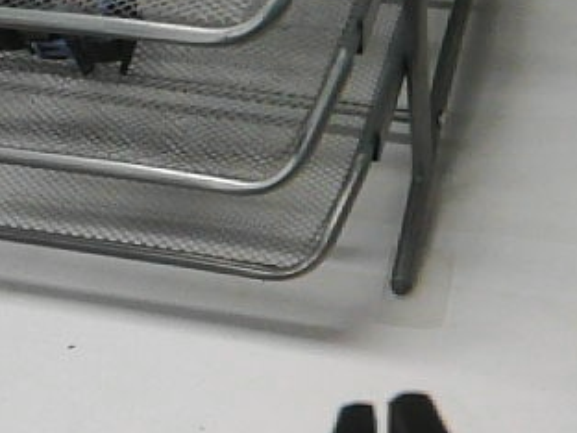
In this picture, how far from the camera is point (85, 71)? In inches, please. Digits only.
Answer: 15.0
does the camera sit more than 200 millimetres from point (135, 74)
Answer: yes
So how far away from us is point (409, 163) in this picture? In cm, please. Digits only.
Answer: 45.0
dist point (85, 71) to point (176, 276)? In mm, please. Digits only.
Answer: 108
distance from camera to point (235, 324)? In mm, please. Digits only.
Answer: 415
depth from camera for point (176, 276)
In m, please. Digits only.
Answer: 0.438
